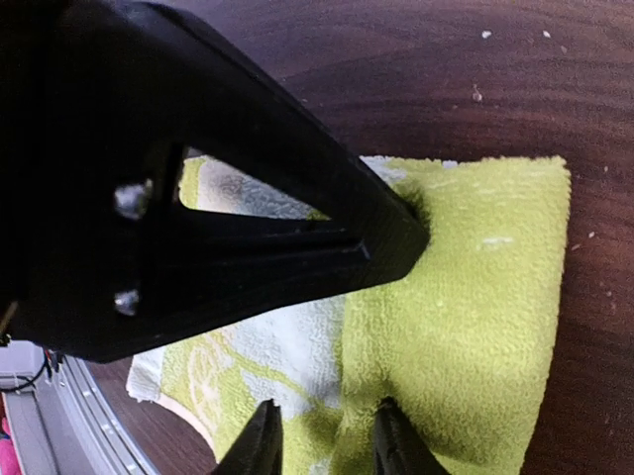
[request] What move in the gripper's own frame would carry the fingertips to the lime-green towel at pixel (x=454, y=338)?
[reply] 2.7 centimeters to the right, 4.0 centimeters up and 1.0 centimeters back in the gripper frame.
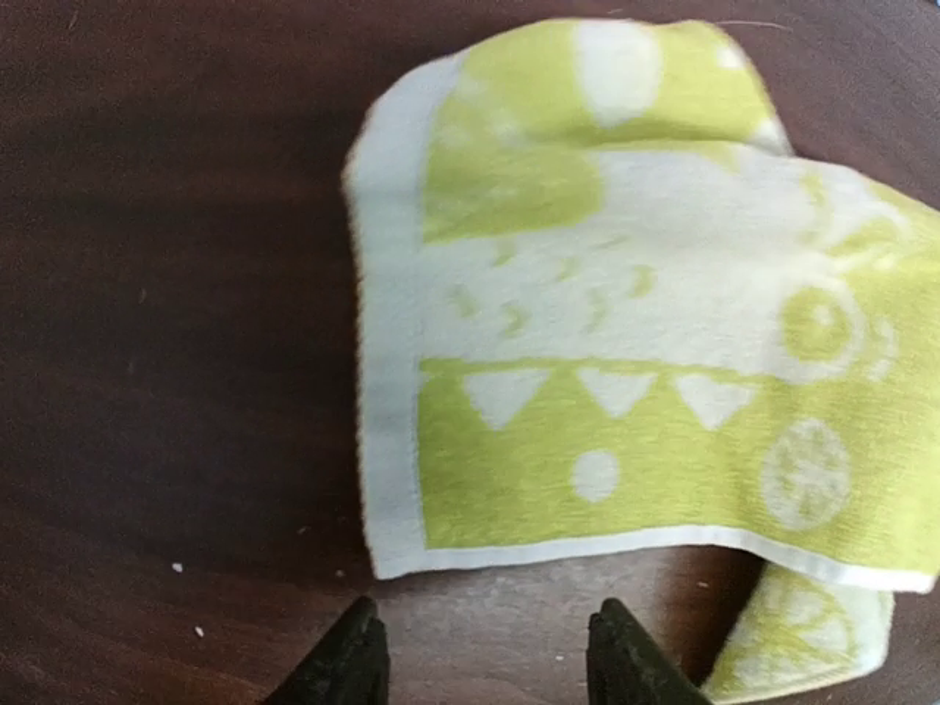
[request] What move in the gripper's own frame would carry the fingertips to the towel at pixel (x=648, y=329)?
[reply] 4.5 centimeters to the right, 4.1 centimeters up and 6.5 centimeters forward in the gripper frame.
